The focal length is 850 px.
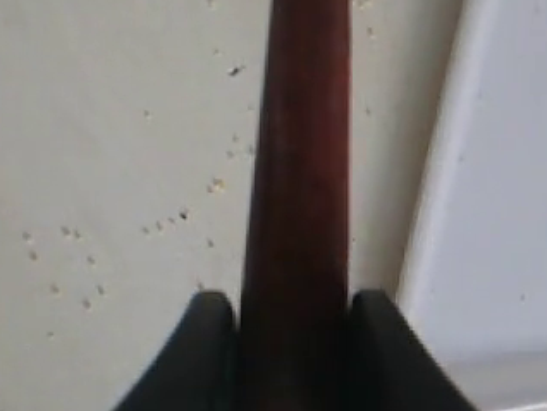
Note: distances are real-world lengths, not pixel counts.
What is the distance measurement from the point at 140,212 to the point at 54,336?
0.154 ft

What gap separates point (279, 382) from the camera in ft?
0.35

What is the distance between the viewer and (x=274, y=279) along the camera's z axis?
108 mm

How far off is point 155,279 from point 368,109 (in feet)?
0.28

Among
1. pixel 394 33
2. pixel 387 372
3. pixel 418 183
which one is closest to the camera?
pixel 387 372

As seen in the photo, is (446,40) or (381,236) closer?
(446,40)

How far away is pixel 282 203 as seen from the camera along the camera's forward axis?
0.359 feet

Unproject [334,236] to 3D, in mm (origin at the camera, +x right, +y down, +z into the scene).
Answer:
(8, 4, 110)

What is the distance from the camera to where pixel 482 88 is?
283 millimetres

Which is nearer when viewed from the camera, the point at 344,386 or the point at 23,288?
the point at 344,386

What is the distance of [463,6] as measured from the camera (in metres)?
0.26

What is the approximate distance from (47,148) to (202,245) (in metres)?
0.06

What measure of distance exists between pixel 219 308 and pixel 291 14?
0.04 metres

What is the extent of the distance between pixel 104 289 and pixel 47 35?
0.08 meters

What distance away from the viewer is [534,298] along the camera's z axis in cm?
34.2

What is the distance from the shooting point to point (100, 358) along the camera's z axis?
10.91 inches

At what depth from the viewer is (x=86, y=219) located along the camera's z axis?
0.25 m

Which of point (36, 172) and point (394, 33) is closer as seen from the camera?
point (36, 172)

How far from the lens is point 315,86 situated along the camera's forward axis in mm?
111

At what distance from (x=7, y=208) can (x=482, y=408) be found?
20.8 centimetres

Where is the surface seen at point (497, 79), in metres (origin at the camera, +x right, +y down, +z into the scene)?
(0.076, -0.043, 0.284)

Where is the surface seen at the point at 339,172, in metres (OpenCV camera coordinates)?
(0.009, -0.004, 0.112)

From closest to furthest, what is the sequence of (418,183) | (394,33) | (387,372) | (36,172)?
(387,372)
(36,172)
(394,33)
(418,183)
